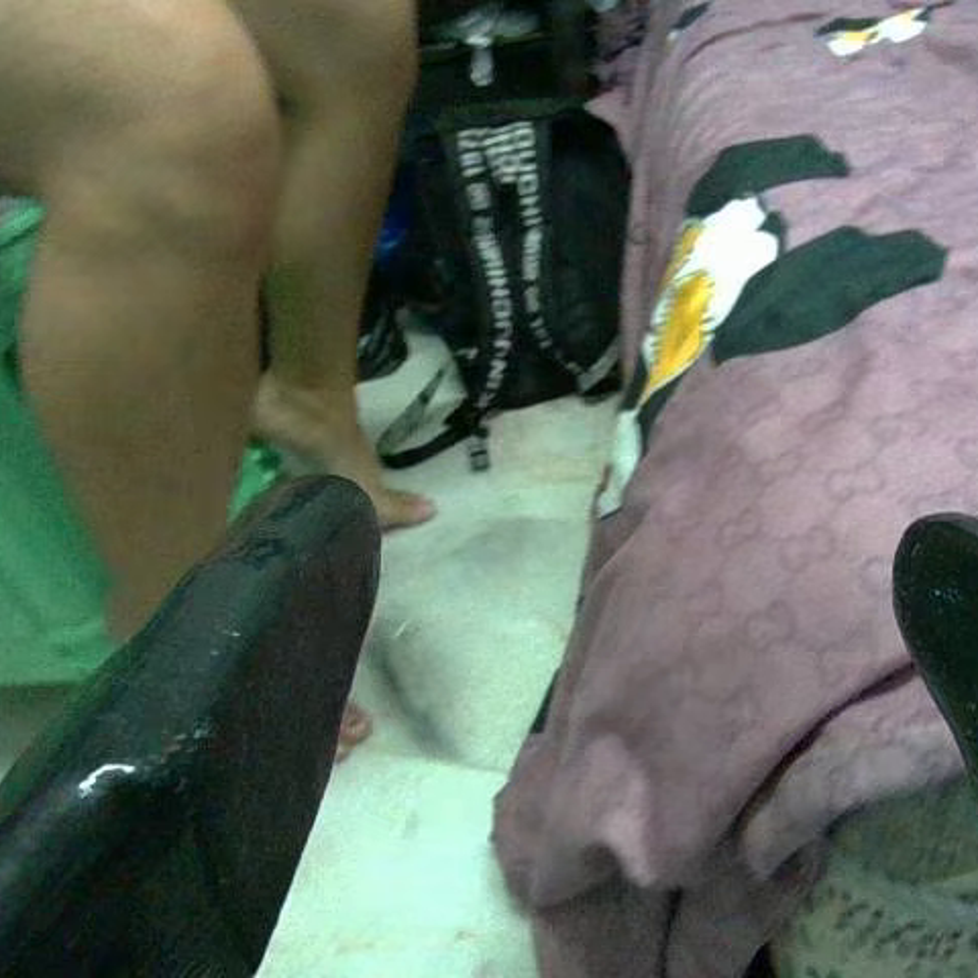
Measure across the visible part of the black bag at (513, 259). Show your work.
True span ≈ 37.0 cm
Edge pixels: (498, 410), (530, 102)
Span in the image = √((530 − 498)² + (410 − 102)²) = 310 px
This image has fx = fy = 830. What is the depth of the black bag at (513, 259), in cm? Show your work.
Depth = focal length × true span / span in the image = 830 × 37.0 / 310 = 99.1 cm
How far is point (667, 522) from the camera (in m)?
0.281
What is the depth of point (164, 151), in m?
0.384
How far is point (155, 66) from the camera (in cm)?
37.4
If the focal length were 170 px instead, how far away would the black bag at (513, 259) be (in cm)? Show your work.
Depth = focal length × true span / span in the image = 170 × 37.0 / 310 = 20.3 cm
